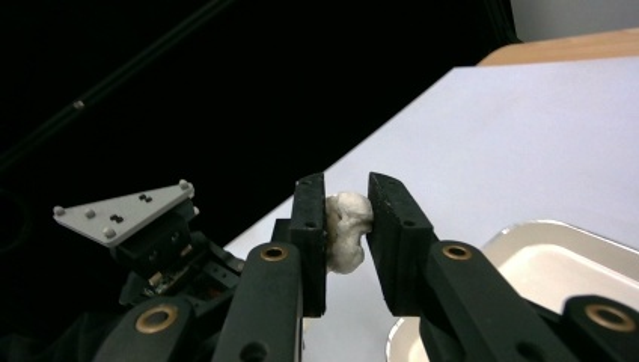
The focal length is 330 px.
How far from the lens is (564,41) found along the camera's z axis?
45.4 centimetres

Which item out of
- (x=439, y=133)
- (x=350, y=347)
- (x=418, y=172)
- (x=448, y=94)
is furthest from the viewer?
(x=448, y=94)

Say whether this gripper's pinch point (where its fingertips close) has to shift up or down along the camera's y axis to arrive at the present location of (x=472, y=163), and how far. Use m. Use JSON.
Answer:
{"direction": "up", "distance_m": 0.024}

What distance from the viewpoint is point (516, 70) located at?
43.5 centimetres

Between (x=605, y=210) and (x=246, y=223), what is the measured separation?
116.5 centimetres

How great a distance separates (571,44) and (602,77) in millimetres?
142

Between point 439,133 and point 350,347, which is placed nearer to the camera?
point 350,347

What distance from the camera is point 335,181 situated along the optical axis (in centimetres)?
48.8

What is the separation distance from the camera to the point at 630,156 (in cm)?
24.4

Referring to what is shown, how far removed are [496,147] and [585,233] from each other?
160mm

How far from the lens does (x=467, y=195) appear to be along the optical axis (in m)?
0.311

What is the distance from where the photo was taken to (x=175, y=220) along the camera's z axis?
21.3 centimetres

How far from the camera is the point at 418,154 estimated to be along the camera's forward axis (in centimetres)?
41.7

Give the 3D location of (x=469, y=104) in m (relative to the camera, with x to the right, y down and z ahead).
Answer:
(0.203, -0.102, 0.440)

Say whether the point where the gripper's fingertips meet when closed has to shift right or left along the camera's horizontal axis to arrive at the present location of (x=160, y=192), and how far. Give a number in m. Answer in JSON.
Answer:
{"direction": "left", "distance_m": 0.112}

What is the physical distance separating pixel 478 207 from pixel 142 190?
1103 mm

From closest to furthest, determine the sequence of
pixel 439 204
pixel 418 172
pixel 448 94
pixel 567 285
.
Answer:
pixel 567 285
pixel 439 204
pixel 418 172
pixel 448 94

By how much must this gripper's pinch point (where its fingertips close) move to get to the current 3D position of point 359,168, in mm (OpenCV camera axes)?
(50, -25, 366)

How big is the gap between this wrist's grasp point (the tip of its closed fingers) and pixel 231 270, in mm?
145

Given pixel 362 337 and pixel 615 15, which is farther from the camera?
pixel 615 15

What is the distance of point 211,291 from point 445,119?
0.365 m

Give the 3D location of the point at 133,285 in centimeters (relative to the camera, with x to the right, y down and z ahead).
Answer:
(-12.4, 7.1, 21.8)

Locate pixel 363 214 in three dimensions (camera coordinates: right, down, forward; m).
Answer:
(0.013, 0.010, 0.094)

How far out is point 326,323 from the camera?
28.9cm

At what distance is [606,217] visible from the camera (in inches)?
8.61

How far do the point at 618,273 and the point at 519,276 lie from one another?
51mm
